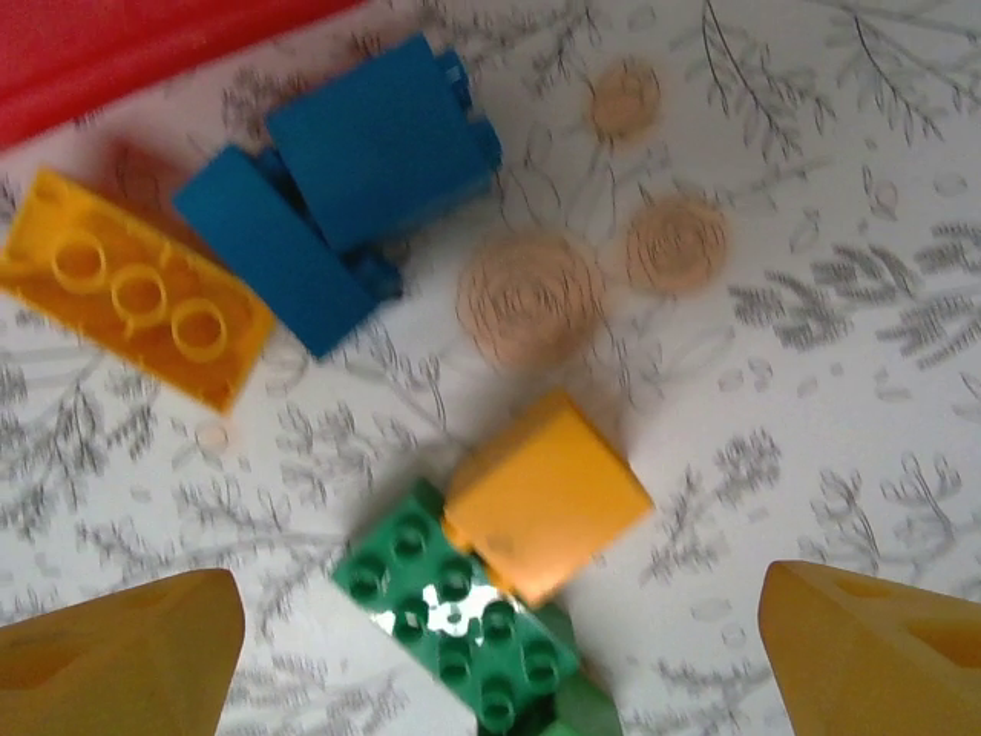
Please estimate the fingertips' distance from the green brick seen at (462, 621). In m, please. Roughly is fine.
0.07 m
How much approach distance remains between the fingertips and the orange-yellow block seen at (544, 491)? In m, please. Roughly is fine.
0.04 m
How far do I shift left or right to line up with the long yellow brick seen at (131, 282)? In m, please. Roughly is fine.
0.09 m left
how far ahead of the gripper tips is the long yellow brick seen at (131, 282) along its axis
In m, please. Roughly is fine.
0.07 m
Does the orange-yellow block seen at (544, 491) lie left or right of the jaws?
right
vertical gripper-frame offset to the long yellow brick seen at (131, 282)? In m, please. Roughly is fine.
0.03 m up
